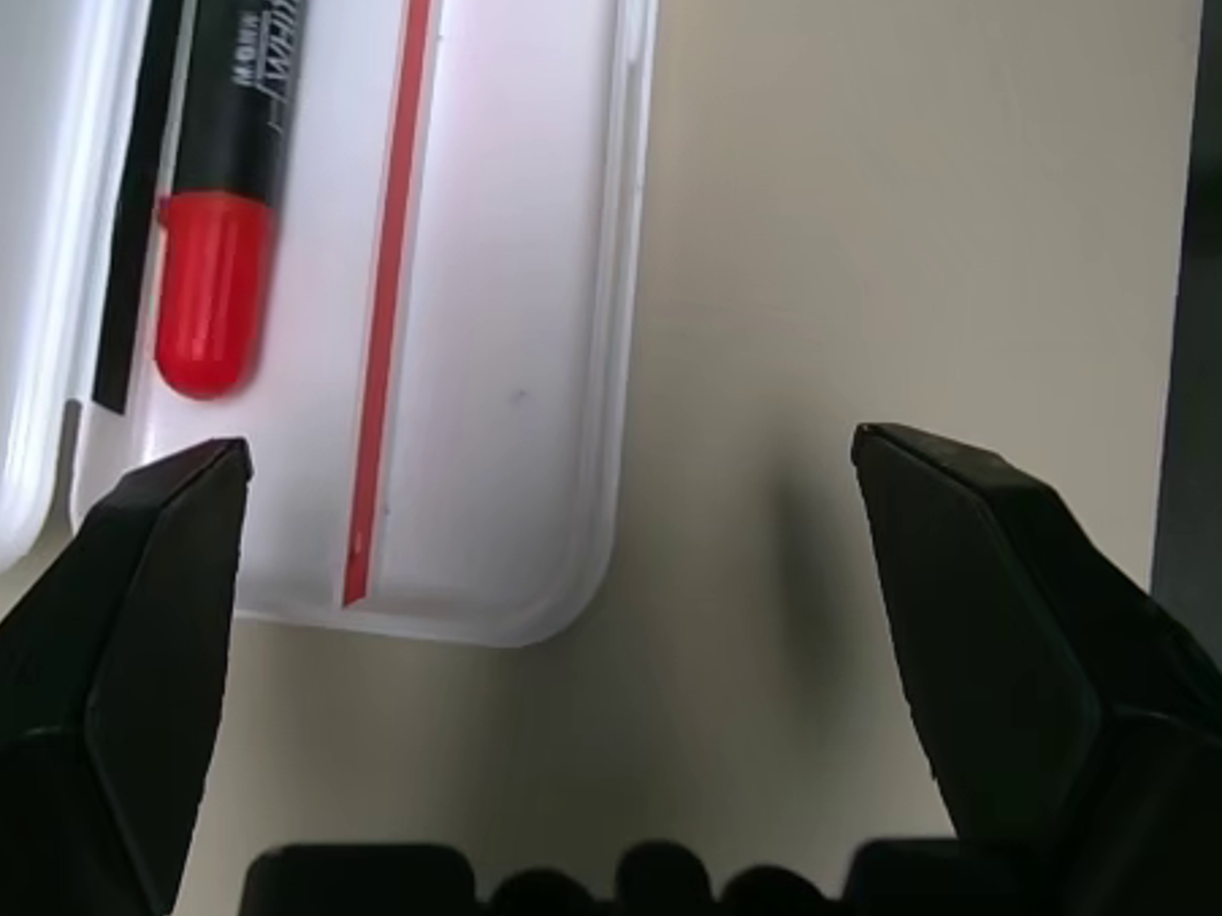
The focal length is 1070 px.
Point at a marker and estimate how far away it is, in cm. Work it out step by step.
Position in the image: (218, 215)
Edges: (187, 77), (292, 91)
Span in pixels = sqrt((292 - 187)^2 + (91 - 77)^2) = 106 px
True span ≈ 1.8 cm
Depth = focal length * true span / span in pixels = 1070 * 1.8 / 106 = 18.2 cm
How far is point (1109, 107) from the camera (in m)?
0.159
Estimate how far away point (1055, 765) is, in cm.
8.0
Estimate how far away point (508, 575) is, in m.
0.164
